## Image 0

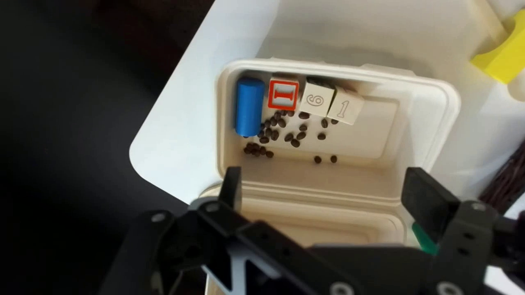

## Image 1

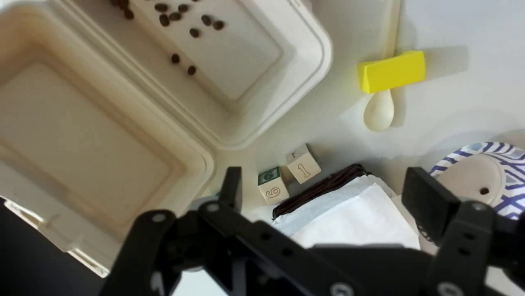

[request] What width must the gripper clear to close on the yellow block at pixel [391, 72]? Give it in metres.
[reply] 0.031
